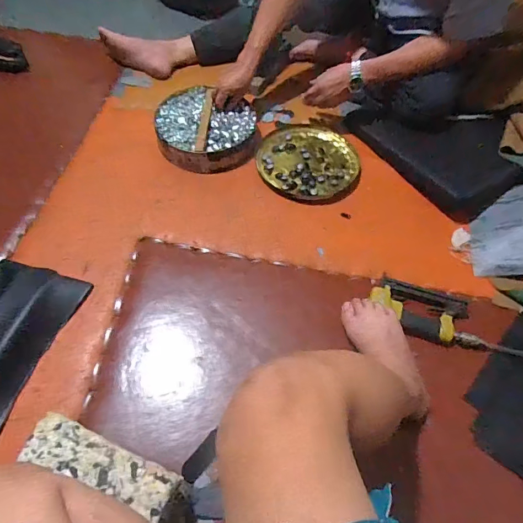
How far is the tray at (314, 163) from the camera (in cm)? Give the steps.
Edge pixels: (255, 165), (361, 165)
Actual span ~ 28.0 cm
Span in pixels = 361 - 255 = 106 px
Focal length ~ 410 px
Depth = focal length * actual span / span in pixels = 410 * 28.0 / 106 = 108.3 cm
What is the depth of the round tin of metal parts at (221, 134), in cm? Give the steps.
Edge pixels: (154, 129), (259, 130)
Actual span ~ 28.1 cm
Span in pixels = sqrt((259 - 154)**2 + (130 - 129)**2) = 105 px
Depth = focal length * actual span / span in pixels = 410 * 28.1 / 105 = 109.7 cm
